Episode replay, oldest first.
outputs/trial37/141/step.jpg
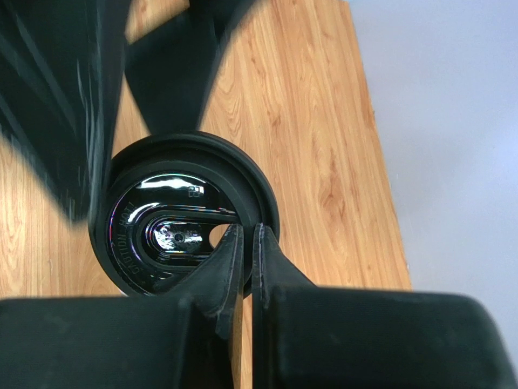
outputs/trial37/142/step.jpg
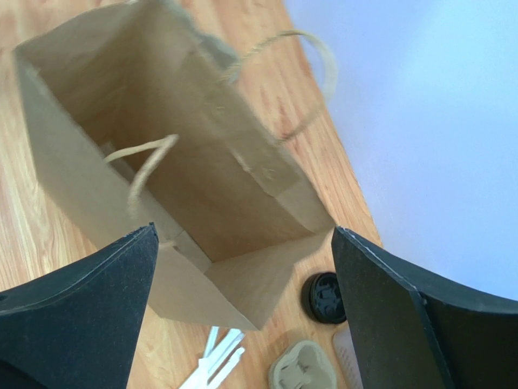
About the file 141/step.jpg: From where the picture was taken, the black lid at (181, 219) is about 14.7 centimeters away.
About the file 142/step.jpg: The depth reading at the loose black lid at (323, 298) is 62.2 centimeters.
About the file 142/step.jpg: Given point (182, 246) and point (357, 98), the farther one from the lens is point (357, 98).
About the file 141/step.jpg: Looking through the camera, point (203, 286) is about 8.3 centimeters away.
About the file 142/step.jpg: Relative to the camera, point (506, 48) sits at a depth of 52.5 centimeters.
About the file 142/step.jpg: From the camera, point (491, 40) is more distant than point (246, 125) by 22.2 centimeters.
